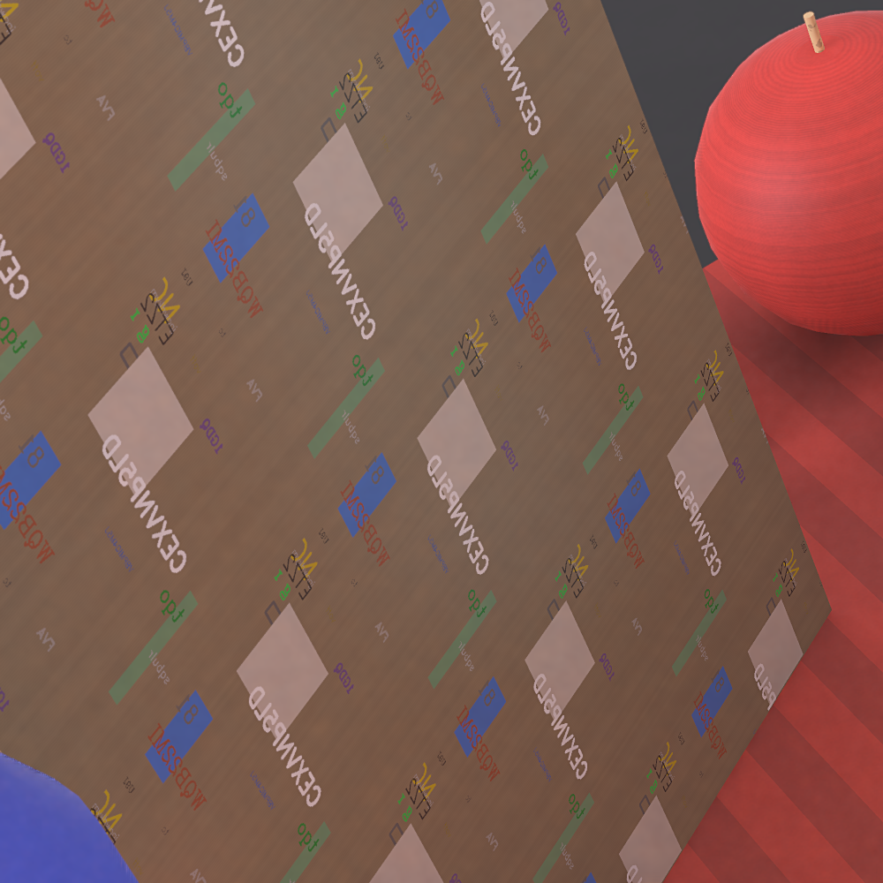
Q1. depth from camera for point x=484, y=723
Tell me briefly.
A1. Point x=484, y=723 sits about 19.8 inches away.

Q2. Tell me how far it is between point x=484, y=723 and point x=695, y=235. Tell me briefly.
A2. My estimate is 67.3 inches.

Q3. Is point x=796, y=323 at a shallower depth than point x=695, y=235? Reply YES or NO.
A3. YES

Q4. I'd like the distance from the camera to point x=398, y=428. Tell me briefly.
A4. Roughly 18.6 inches from the viewpoint.

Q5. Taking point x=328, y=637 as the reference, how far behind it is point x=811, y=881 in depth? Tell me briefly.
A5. Depth difference is 3.3 inches.

